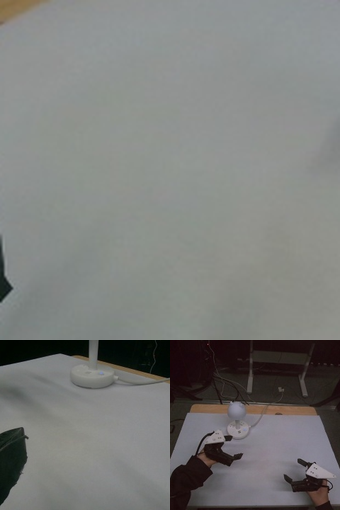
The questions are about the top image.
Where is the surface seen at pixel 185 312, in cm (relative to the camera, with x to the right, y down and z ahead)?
(0.8, 7.4, 24.8)

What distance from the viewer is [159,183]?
12.28 inches

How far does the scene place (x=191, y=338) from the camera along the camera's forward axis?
0.780 ft

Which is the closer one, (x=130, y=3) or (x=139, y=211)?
(x=139, y=211)

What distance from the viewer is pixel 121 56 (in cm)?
41.9

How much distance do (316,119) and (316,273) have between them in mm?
143

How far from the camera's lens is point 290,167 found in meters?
0.327

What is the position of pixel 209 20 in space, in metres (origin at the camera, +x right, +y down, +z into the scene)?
(0.040, -0.148, 0.472)

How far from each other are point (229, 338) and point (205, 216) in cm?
8.0

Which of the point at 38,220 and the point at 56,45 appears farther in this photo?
the point at 56,45

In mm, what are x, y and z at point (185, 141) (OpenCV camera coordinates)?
(11, -20, 342)

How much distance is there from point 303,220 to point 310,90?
0.472 ft

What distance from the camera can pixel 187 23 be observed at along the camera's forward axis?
465mm

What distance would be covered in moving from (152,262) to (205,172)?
0.263 feet

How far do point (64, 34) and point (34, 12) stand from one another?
0.051 metres

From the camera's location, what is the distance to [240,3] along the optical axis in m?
0.501

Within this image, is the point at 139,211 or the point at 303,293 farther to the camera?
the point at 139,211

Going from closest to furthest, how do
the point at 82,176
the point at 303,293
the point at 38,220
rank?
the point at 303,293
the point at 38,220
the point at 82,176

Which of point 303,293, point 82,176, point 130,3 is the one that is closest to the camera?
point 303,293

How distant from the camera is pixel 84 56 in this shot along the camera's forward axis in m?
0.415

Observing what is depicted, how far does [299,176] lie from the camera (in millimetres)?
322

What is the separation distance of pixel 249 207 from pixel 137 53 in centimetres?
19.2

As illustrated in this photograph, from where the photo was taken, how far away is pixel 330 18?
1.597ft
